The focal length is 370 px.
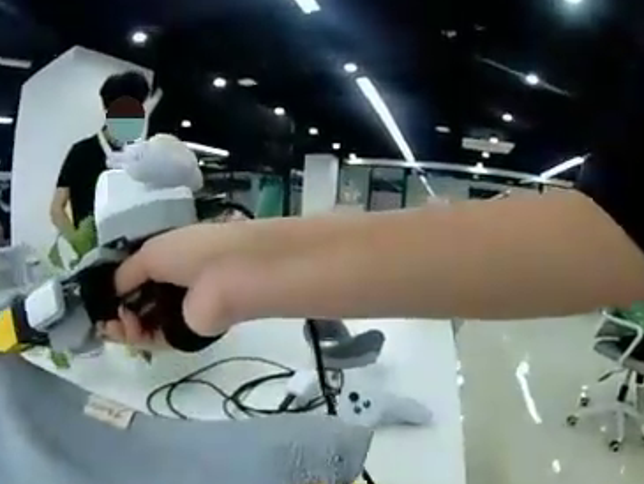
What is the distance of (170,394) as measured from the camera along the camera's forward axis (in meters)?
0.527

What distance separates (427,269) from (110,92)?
1712 mm

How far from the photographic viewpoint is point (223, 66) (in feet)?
13.275

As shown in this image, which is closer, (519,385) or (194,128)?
(519,385)

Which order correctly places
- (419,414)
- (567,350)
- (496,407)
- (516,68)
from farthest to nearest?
(516,68), (567,350), (496,407), (419,414)

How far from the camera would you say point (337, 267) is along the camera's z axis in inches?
6.58

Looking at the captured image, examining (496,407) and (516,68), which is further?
(516,68)

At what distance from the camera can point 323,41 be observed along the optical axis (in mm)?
3717

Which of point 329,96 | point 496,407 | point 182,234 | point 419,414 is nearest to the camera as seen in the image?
point 182,234

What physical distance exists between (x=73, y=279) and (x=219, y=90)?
5.018 m

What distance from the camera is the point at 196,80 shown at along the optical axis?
4.234m

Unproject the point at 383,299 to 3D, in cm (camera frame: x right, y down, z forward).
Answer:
(2.8, 2.6, 16.6)

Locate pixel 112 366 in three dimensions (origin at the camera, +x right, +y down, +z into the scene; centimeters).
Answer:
(-41.1, 21.6, 60.9)

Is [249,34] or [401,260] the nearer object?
[401,260]

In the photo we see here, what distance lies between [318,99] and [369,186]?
1694 millimetres

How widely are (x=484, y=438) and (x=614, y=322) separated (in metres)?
0.963

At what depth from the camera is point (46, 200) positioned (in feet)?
8.256

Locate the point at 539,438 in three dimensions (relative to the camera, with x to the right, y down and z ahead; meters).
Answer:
(1.130, 0.984, 1.502)

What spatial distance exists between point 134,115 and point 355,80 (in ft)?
11.986

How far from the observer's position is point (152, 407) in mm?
485

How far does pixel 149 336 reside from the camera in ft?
0.681

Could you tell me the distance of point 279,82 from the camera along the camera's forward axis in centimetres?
455.2

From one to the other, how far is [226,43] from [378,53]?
1.689 m
